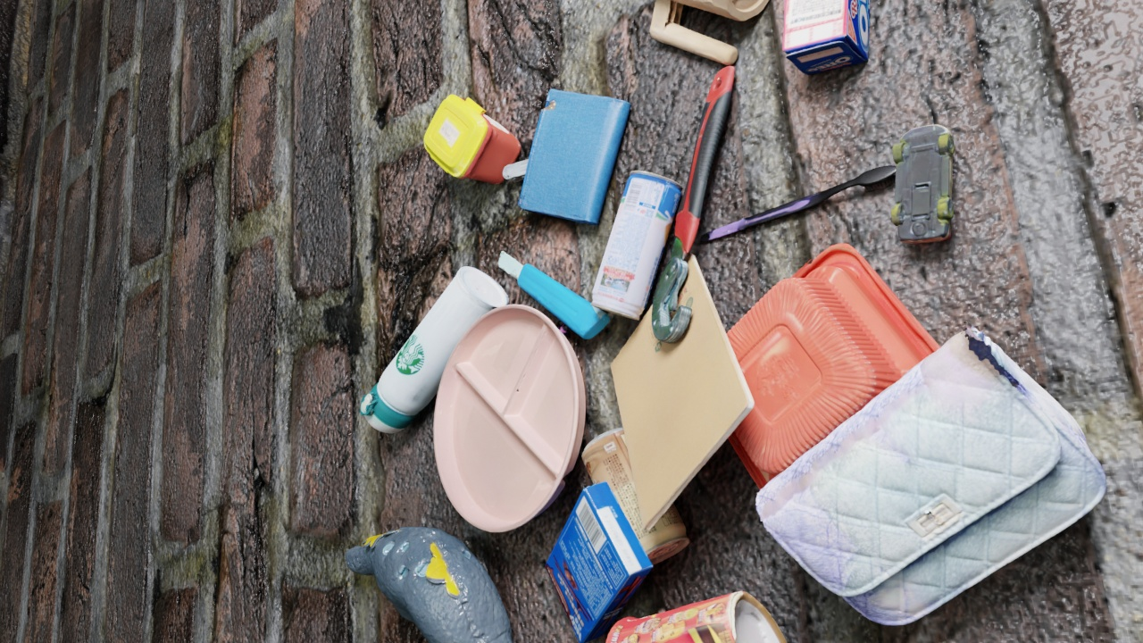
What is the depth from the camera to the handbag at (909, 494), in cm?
55.1
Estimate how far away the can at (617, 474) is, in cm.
74.2
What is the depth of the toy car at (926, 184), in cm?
62.4
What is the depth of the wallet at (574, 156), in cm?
86.7
